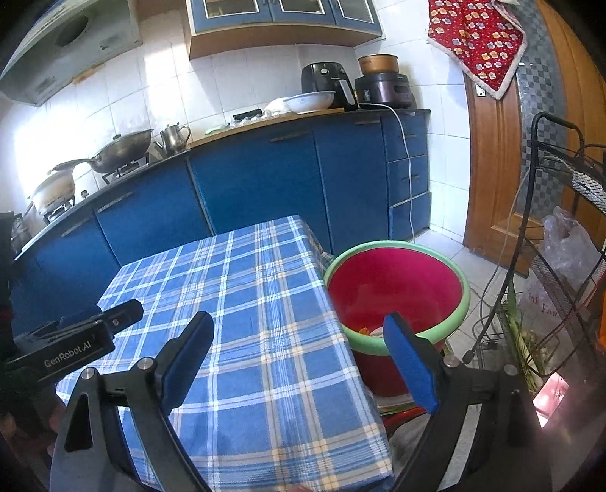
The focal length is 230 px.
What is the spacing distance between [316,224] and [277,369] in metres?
0.80

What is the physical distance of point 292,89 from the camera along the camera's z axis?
1.14 metres

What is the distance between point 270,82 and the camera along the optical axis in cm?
107.3

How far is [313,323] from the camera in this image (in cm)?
28.1

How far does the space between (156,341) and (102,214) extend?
0.57m

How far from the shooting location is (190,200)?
27.88 inches

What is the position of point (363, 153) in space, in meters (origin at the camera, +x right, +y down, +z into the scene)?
(0.279, -0.433, 0.947)

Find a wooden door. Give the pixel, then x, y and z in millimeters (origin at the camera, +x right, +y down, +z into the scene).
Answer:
(492,170), at (930, -385, 785)

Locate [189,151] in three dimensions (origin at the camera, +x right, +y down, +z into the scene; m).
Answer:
(-0.351, -0.316, 0.631)

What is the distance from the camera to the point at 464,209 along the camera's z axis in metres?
1.11

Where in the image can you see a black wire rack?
(548,267)

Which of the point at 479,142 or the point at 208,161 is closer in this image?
the point at 208,161

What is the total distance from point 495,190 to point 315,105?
37.09 inches

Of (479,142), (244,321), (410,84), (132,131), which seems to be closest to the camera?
(244,321)

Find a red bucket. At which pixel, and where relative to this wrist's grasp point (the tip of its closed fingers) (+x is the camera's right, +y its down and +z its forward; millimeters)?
[394, 288], offset (202, 45, 341)

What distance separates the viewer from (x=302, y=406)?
19.0 cm

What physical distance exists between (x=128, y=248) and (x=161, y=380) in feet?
2.67

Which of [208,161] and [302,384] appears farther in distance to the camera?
[208,161]

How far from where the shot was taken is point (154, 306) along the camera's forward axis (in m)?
0.38

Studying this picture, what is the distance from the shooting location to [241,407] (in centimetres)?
19.8
